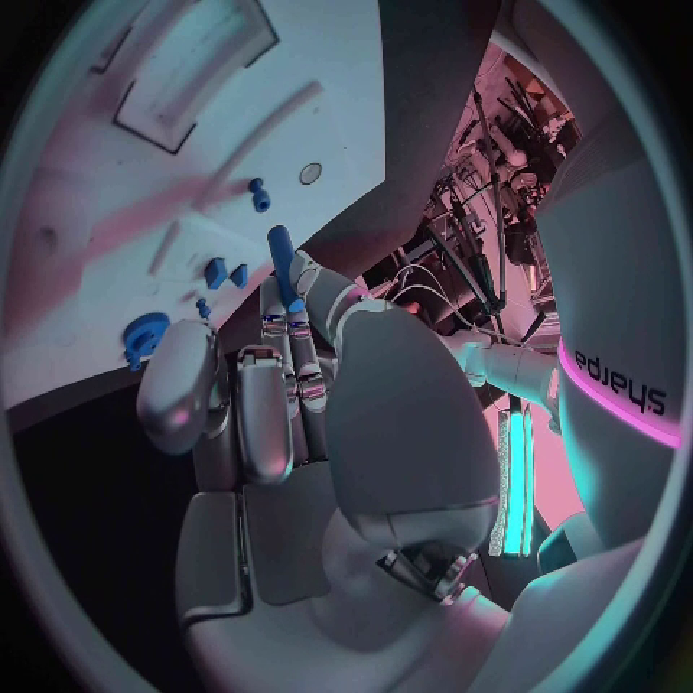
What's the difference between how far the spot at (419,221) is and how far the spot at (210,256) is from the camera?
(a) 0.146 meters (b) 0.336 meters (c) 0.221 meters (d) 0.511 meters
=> b
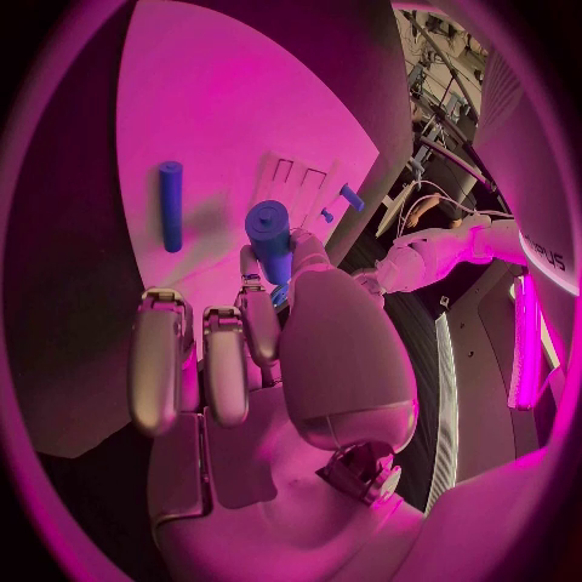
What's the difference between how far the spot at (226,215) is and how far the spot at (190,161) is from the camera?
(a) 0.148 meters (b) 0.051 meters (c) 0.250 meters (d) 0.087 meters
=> b
